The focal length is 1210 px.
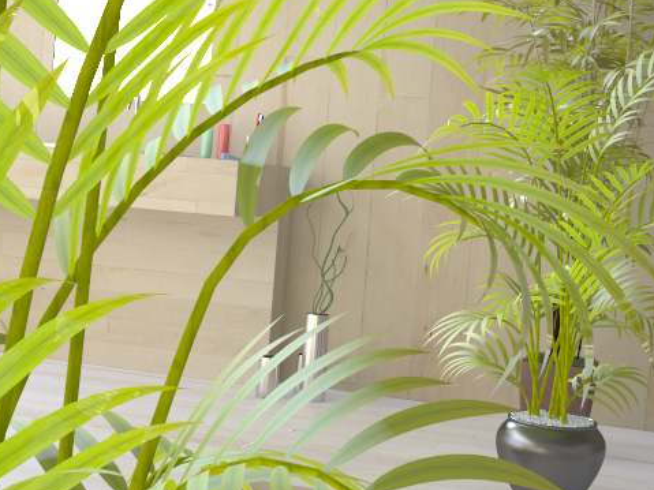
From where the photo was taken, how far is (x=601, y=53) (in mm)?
3324

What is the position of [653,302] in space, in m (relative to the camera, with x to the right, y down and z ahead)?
(1.07, 0.19, 3.93)

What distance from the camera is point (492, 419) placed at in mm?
3943

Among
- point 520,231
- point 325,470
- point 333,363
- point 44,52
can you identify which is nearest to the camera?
point 325,470

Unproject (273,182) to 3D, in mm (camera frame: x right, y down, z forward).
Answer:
(-181, -214, 4119)

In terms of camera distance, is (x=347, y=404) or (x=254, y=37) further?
(x=254, y=37)

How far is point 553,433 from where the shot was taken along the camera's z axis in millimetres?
2763

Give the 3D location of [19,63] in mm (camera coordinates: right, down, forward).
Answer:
(-148, -88, 584)

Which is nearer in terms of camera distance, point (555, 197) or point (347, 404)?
point (347, 404)

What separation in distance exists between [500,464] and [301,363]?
3498mm

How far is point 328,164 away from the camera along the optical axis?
4.28 meters

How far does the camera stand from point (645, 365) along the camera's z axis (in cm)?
394

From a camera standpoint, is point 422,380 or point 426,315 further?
point 426,315

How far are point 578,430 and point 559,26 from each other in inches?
54.3

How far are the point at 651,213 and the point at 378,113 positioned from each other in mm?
1478

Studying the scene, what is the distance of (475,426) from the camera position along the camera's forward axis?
3804 mm

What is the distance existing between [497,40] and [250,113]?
929mm

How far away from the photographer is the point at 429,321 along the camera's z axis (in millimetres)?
4172

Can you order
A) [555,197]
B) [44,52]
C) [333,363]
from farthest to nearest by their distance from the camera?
[44,52]
[333,363]
[555,197]

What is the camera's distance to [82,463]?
0.60 metres

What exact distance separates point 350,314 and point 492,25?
3.66ft

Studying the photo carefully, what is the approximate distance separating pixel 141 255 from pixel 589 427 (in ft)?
6.77

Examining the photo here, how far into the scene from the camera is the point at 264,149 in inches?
31.7
